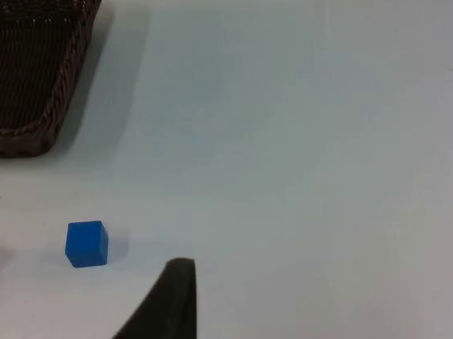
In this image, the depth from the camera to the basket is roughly 0.477 m.
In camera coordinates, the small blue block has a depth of 0.417 m.
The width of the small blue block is 0.038 m.
